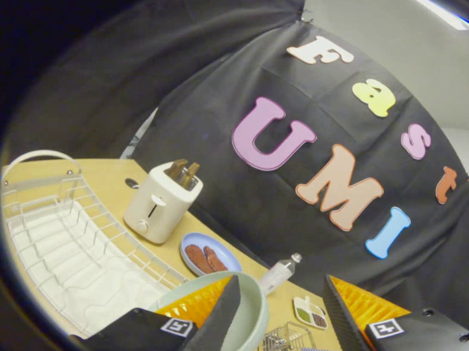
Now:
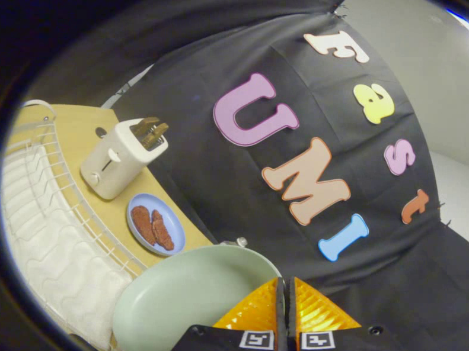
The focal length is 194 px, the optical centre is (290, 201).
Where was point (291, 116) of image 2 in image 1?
[307, 131]
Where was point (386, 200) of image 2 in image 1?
[417, 186]
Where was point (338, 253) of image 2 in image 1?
[387, 249]
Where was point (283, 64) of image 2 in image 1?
[281, 83]
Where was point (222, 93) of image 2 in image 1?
[235, 124]
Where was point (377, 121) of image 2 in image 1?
[384, 113]
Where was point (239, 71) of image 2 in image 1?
[243, 99]
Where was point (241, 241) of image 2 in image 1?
[295, 257]
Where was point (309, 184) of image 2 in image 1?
[342, 191]
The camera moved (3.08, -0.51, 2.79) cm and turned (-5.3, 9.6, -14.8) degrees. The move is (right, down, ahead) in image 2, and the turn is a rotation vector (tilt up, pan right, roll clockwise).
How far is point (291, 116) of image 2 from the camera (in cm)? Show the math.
In image 1: (307, 131)
Lens distortion: too large to triangulate
Estimated depth ≈ 70.4 cm
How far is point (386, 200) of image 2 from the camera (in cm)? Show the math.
In image 1: (417, 186)
Lens distortion: too large to triangulate
Estimated depth ≈ 91.2 cm
